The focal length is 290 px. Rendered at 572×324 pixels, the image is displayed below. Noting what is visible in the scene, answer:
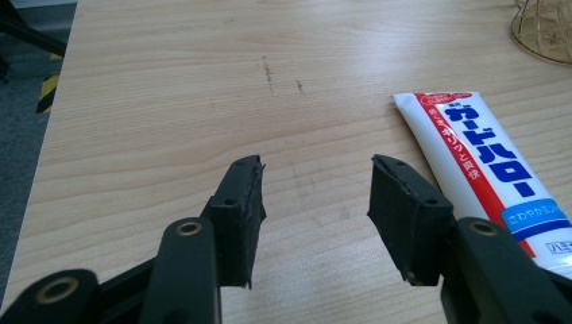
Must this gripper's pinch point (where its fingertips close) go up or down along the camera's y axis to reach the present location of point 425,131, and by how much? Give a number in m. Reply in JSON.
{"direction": "up", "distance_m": 0.025}

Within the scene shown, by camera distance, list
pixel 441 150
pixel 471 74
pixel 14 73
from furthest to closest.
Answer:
1. pixel 14 73
2. pixel 471 74
3. pixel 441 150

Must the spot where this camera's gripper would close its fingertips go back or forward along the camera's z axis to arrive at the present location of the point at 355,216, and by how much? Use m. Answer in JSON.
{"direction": "forward", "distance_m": 0.046}

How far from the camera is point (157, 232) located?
0.152 m

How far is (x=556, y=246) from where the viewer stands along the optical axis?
11.5 centimetres

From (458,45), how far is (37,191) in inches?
12.57

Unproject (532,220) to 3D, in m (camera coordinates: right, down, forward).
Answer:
(0.104, 0.025, 0.122)

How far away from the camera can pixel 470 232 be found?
6.6cm

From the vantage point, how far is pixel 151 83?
21.3 cm

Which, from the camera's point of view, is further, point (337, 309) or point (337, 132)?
point (337, 132)

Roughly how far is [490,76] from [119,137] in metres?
0.273

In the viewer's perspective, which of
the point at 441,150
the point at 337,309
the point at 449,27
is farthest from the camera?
the point at 449,27

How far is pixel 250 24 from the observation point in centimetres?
25.4

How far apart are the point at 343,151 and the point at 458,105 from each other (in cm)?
7.6

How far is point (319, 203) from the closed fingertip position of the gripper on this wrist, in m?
0.053

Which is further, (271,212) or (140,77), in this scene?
(140,77)

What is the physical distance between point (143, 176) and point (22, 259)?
2.65 inches

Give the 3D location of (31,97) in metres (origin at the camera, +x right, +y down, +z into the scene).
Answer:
(-0.960, -0.242, 1.094)

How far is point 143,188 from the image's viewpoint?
16.6 cm

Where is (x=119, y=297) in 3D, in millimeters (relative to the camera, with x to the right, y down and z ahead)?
(-36, 29, 62)

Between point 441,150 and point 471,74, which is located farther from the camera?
point 471,74

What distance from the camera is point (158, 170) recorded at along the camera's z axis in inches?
6.81

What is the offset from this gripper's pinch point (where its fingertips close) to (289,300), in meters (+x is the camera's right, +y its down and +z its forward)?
(-0.008, 0.057, 0.022)

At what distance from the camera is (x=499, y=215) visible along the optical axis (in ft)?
0.419

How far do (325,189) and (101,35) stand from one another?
226mm

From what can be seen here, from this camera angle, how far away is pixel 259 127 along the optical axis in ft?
0.631

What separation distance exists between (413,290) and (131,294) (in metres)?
0.126
